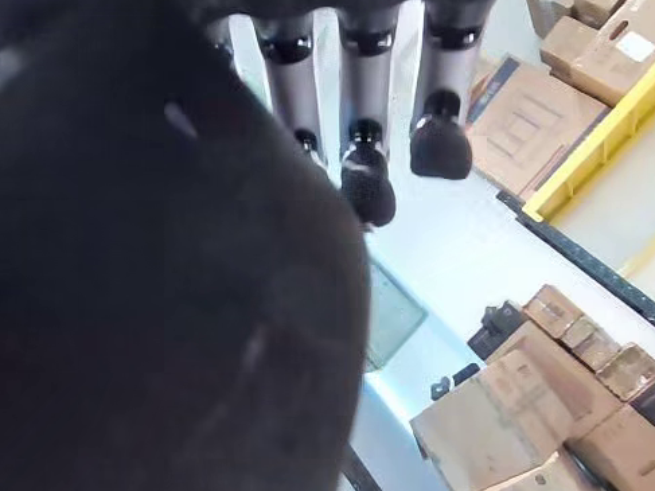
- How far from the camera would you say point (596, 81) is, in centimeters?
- ~127.1 cm
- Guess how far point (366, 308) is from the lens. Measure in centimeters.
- ~11.0 cm
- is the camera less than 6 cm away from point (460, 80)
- no
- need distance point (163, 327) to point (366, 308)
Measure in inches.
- ~2.1 in
